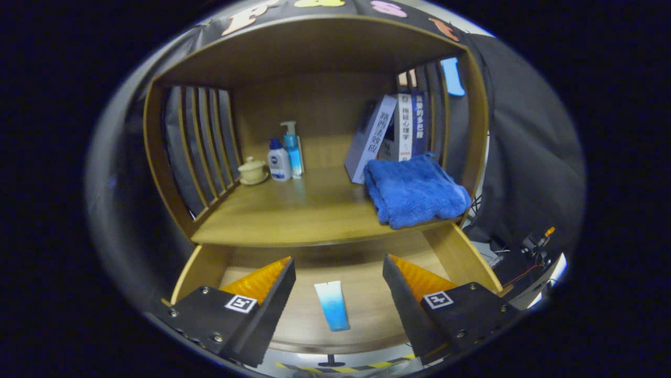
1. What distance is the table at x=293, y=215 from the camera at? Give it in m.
Depth: 0.319 m.
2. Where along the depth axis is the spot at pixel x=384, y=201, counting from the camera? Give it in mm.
About 261 mm from the camera.
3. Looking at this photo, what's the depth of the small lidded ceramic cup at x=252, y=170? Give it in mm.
It's roughly 443 mm from the lens.
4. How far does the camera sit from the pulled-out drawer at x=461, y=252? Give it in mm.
The camera is 242 mm from the pulled-out drawer at x=461, y=252.
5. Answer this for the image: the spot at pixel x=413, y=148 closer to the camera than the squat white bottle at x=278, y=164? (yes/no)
Yes.
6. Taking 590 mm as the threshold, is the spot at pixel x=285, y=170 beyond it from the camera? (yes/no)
No.
